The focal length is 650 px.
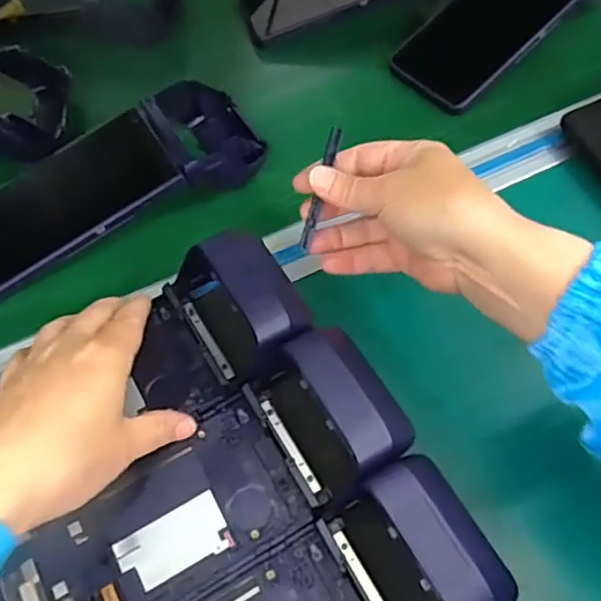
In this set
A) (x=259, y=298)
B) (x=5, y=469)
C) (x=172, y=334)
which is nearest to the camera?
(x=5, y=469)

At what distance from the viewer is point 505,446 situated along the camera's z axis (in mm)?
395

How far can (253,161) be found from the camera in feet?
1.50

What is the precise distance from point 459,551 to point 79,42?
19.96 inches

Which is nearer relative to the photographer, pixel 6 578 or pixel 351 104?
pixel 6 578

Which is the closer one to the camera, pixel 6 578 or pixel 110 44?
pixel 6 578

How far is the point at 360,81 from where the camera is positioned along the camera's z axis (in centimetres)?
54.1

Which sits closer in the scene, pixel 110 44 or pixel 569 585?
pixel 569 585

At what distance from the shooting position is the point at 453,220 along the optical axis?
1.003 feet

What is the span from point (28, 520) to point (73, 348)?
80mm

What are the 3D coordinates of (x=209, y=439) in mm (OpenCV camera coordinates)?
(-50, 77, 360)

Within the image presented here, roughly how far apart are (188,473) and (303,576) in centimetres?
8.1

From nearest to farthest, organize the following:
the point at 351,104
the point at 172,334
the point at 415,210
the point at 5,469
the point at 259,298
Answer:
1. the point at 5,469
2. the point at 415,210
3. the point at 259,298
4. the point at 172,334
5. the point at 351,104

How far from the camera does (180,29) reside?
0.55m

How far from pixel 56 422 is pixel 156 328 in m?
0.13

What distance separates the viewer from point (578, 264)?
289 millimetres

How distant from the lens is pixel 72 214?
528mm

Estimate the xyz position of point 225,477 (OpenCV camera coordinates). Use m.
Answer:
(-0.040, 0.096, 0.351)

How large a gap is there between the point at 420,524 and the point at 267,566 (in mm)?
84

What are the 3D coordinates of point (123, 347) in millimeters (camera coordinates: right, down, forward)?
(-88, 23, 319)

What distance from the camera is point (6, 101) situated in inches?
19.97

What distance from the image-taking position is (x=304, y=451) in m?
0.36

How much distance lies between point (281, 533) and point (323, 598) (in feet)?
0.12
